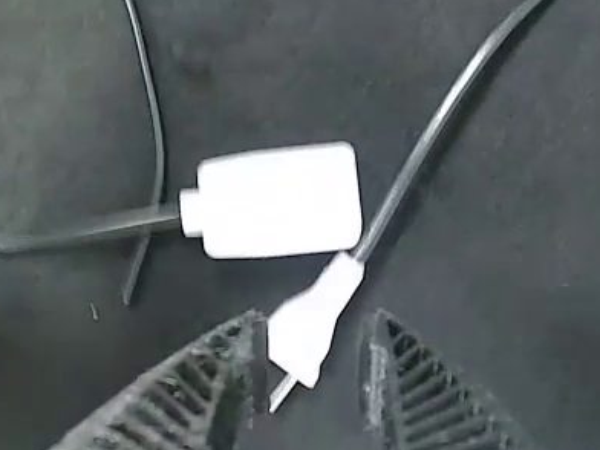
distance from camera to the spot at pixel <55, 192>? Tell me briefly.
Maybe 235 millimetres.

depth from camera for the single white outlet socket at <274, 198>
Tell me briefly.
Close to 224 millimetres.

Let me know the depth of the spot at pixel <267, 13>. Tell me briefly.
Looks like 233 millimetres.

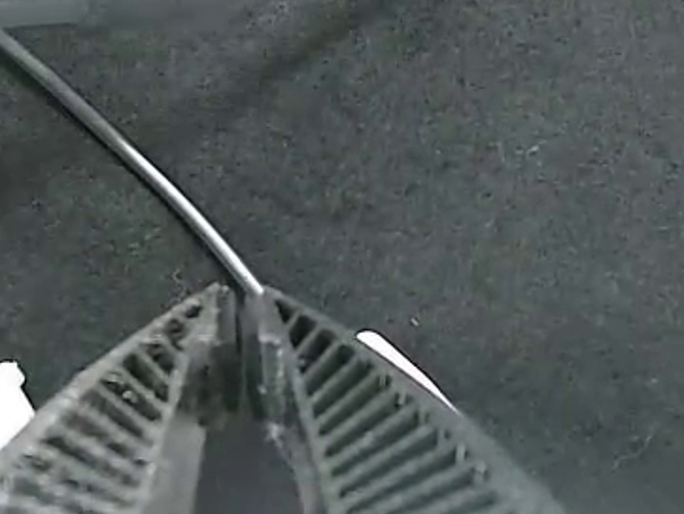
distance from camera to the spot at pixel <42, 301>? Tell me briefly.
Maybe 206 millimetres.

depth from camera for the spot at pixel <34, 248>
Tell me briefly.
Close to 209 millimetres.

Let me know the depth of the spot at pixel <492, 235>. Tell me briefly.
Looks like 215 millimetres.

